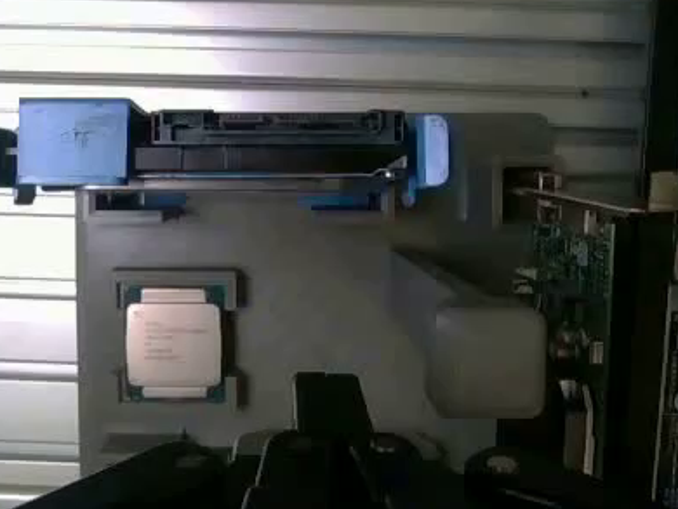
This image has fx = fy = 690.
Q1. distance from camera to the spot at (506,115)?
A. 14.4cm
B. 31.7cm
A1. B

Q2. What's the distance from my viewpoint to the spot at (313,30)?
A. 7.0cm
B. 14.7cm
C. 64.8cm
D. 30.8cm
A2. D

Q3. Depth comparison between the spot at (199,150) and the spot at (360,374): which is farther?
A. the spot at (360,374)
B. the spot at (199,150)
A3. A

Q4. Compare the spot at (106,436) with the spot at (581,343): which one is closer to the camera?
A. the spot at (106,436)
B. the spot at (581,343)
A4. B

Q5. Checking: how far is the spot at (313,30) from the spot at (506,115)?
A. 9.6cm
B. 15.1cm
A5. A

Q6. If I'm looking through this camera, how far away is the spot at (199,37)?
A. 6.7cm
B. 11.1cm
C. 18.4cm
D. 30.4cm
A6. D

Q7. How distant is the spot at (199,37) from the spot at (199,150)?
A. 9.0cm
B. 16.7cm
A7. B

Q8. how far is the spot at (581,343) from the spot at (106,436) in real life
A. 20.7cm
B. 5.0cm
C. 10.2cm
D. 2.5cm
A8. A

